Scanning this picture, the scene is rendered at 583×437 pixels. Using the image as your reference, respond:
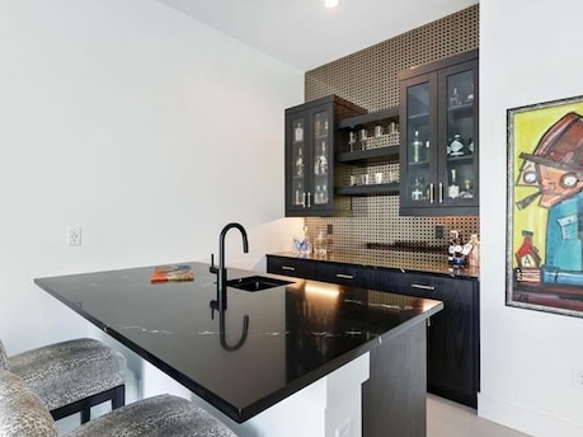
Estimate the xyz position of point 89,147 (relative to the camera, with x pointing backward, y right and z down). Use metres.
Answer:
(-2.34, -1.42, -0.49)

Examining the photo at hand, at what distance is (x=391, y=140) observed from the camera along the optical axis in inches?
132

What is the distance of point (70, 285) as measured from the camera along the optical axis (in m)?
1.74

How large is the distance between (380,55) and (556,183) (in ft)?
7.05

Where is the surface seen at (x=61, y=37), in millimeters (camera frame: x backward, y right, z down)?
(-2201, -1530, -1202)

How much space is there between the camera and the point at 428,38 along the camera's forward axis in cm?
308

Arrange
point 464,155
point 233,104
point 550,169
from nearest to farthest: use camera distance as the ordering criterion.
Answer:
point 550,169 → point 464,155 → point 233,104

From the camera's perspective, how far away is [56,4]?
85.8 inches

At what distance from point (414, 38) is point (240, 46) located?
1.65m

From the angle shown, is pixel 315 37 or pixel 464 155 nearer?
pixel 464 155

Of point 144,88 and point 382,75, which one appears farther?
point 382,75

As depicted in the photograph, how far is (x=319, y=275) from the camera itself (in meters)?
3.20

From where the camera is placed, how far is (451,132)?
2613 mm

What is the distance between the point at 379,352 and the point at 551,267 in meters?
1.41

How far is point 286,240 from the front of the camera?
398cm

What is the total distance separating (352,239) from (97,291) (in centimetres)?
260

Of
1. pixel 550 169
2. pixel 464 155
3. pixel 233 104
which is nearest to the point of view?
pixel 550 169

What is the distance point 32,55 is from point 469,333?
3.34m

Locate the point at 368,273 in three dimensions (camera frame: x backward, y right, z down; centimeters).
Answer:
(-280, 62, 44)

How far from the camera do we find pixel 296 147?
3818mm

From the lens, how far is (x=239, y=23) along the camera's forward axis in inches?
120

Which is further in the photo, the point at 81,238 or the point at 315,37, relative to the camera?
the point at 315,37

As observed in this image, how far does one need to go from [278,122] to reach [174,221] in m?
1.69
